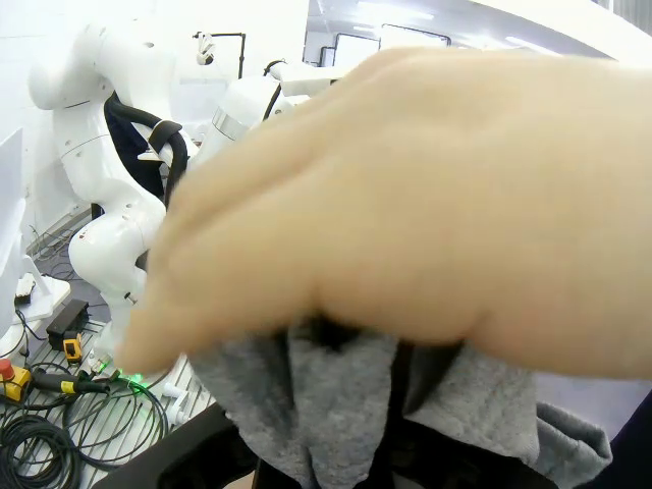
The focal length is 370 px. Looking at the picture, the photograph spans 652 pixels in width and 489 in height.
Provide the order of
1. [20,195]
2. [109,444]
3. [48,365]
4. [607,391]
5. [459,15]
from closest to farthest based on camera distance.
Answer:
1. [109,444]
2. [48,365]
3. [20,195]
4. [607,391]
5. [459,15]

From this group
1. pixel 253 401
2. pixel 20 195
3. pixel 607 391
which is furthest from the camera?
pixel 607 391

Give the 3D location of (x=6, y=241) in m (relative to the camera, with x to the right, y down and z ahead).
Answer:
(-0.786, -0.028, 0.660)

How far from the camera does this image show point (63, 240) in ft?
8.481

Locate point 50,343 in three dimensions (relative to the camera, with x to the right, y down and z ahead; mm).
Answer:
(-709, 232, 740)

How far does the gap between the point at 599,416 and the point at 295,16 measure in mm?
4355

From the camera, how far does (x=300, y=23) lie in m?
3.459

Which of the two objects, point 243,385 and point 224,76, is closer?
point 243,385

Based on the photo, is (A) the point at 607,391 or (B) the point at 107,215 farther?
(A) the point at 607,391

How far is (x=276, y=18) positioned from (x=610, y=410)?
4340 millimetres

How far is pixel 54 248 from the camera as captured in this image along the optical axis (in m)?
2.474

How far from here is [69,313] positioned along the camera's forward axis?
801 mm

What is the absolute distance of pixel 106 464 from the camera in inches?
20.88

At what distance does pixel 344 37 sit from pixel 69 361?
4935 mm

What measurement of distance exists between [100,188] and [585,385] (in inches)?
99.33

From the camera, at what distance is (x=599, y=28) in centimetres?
264.9

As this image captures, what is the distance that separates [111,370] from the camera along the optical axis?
27.96 inches

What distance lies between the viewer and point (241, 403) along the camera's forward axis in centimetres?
7.3

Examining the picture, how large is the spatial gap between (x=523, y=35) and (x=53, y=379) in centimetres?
523.6

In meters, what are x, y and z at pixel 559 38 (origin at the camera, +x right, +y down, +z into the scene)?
(2.681, -2.473, 3.112)

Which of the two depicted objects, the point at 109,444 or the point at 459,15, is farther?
the point at 459,15

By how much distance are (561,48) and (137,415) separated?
530.1cm

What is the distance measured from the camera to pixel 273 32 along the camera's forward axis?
130.27 inches
